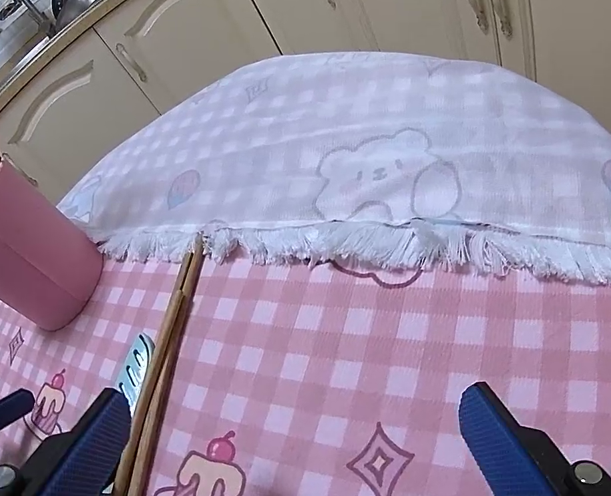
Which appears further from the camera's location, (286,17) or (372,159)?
(286,17)

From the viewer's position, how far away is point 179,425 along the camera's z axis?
0.179m

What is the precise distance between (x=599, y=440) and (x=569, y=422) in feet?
0.049

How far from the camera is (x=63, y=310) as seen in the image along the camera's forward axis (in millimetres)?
251

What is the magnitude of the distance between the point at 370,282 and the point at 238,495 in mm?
111

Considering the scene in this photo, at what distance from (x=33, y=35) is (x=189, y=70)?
0.733 metres

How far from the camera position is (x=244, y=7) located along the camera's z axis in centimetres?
108.2

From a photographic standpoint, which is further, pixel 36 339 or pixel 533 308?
pixel 36 339

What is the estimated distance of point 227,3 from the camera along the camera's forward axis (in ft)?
3.434

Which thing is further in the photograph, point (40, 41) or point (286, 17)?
point (40, 41)

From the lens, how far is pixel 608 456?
0.335ft

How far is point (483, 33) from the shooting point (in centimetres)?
59.0

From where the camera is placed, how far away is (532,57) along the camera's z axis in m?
0.542

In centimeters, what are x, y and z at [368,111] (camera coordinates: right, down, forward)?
(4.0, -8.7, 25.1)

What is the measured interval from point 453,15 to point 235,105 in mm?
519

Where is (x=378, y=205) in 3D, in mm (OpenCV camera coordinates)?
(37, -22, 204)

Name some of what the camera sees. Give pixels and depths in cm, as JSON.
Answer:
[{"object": "loose chopsticks", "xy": [153, 395], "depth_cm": 19.1}]

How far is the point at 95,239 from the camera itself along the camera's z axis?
0.919 feet
